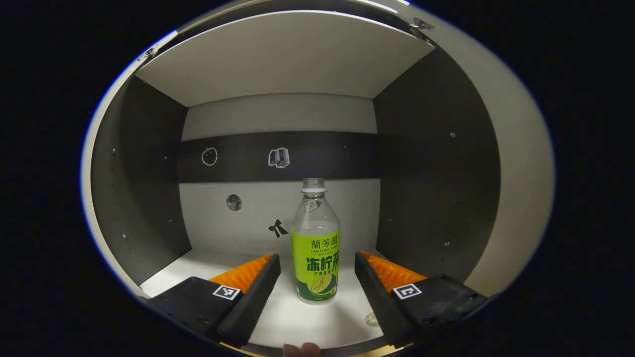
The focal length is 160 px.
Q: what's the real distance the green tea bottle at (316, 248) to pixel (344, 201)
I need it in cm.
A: 19.4
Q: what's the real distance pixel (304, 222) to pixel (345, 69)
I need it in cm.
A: 30.6
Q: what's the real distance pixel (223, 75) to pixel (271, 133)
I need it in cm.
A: 18.5
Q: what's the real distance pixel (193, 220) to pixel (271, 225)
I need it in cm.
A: 21.2
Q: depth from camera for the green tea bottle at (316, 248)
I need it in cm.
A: 16.0
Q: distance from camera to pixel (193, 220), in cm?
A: 29.5
